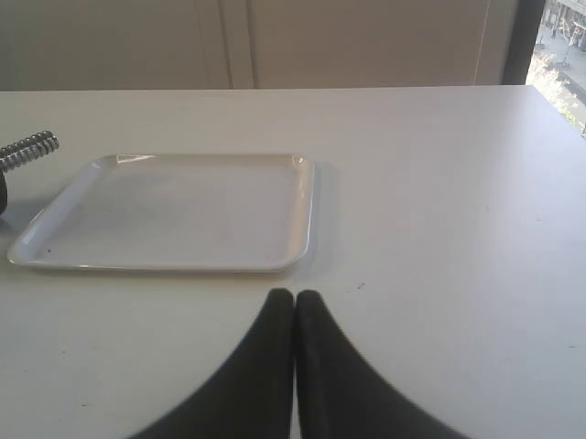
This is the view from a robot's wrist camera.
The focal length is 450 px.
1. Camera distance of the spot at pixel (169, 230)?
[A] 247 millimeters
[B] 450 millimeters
[B]
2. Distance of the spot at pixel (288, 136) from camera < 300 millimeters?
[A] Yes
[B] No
[B]
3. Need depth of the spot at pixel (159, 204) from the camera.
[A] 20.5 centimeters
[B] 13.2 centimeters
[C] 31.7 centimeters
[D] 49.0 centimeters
[D]
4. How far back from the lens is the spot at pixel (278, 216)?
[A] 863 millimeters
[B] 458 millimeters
[B]
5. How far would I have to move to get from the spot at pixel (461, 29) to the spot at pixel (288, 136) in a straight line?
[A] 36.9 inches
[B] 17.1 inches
[B]
